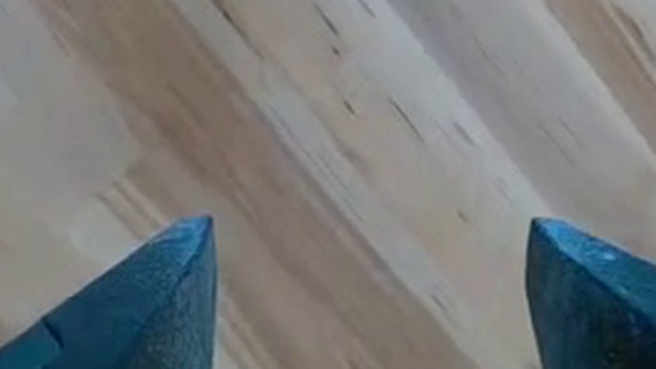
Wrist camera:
When the point at 405,258 and the point at 41,342 are compared by camera distance, the farther is the point at 405,258.
The range from the camera to the point at 123,185 is 27.3 centimetres.
The distance from the camera to the point at 577,290 is 9.2 centimetres.
